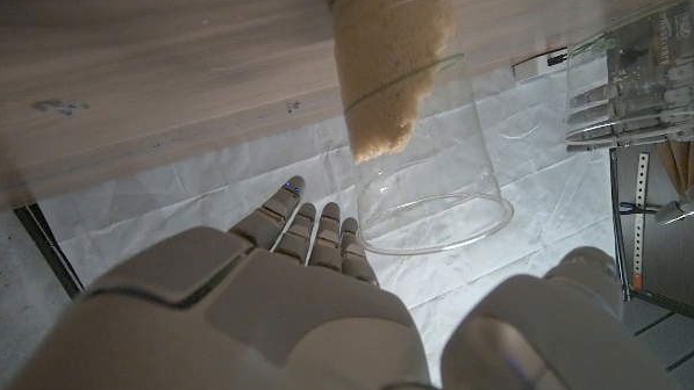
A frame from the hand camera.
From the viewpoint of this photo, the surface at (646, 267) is 166 centimeters away.
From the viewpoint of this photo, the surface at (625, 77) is 32 centimeters away.
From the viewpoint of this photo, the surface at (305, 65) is 22 centimeters away.
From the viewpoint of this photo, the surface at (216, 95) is 23 centimeters away.
